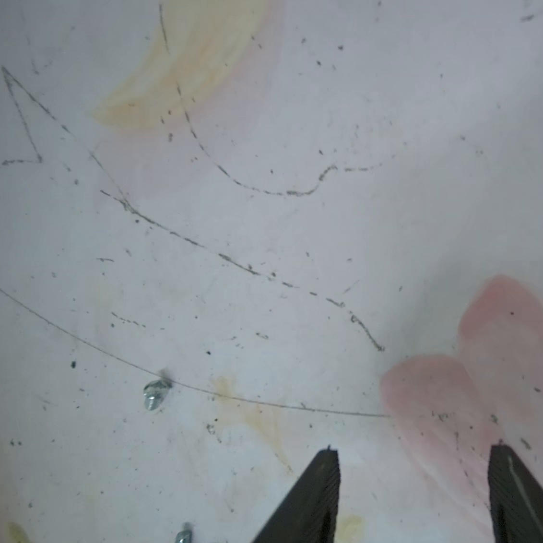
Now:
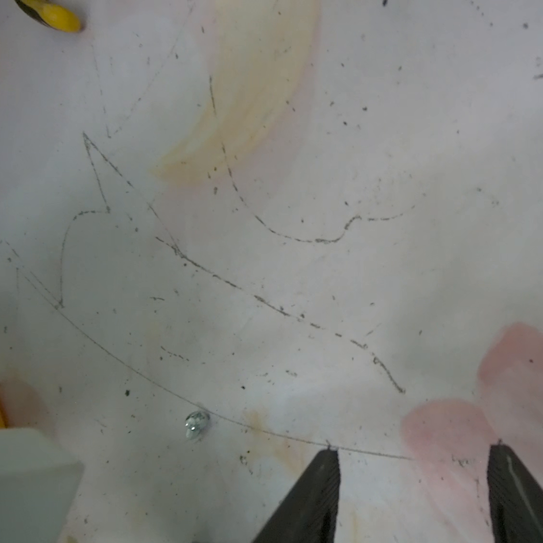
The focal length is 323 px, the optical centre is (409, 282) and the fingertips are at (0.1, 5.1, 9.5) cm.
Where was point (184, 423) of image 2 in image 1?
[142, 393]
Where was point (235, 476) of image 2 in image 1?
[202, 445]
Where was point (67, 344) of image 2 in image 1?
out of view
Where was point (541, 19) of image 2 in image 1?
out of view
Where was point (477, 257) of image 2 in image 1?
[459, 209]
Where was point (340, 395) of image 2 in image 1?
[316, 356]
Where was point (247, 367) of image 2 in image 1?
[213, 331]
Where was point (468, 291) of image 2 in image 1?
[450, 244]
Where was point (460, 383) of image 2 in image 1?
[441, 338]
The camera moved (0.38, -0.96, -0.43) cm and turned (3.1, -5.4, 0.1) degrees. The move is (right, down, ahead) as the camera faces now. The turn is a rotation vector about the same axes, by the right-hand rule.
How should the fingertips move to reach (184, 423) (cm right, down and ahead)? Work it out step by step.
Same point in image 1: (142, 393)
Lens distortion: small, but non-square pixels can throw off triangulation
Depth ~ 17.5 cm
Right of the camera ~ -12.2 cm
Down from the camera ~ 7.1 cm
From the fingertips = (right, down, depth) - fingertips = (-12.2, 7.1, 17.5) - (0.1, 5.1, 9.5) = (-12.3, 2.0, 8.0) cm
Between the fingers? no
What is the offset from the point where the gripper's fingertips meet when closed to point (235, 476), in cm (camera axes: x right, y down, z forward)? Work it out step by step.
Same point in image 1: (202, 445)
Lens distortion: small, but non-square pixels can throw off triangulation
Depth ~ 16.3 cm
Right of the camera ~ -8.8 cm
Down from the camera ~ 9.1 cm
From the fingertips = (right, down, depth) - fingertips = (-8.8, 9.1, 16.3) - (0.1, 5.1, 9.5) = (-8.9, 4.0, 6.8) cm
Between the fingers? no
